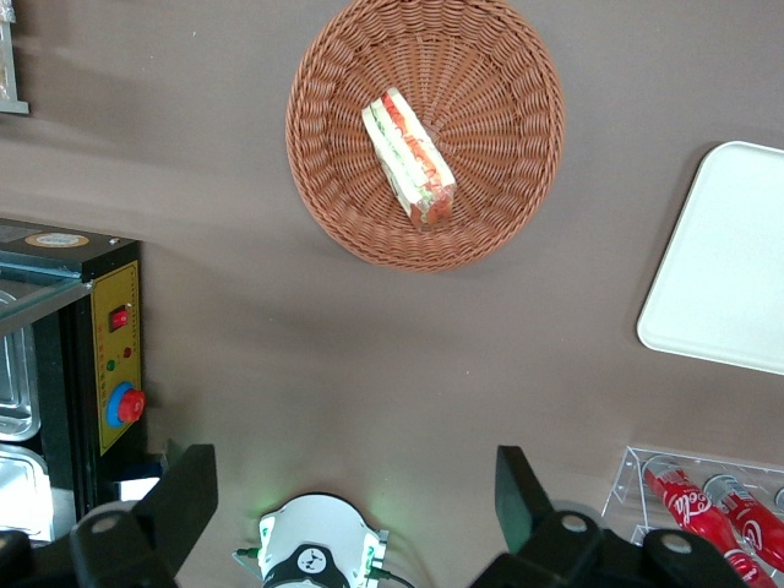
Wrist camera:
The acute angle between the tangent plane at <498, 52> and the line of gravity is 38°.
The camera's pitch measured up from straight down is 18°.
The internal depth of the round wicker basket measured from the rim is 5 centimetres.
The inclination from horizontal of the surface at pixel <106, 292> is 88°.
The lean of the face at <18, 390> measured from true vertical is 73°.
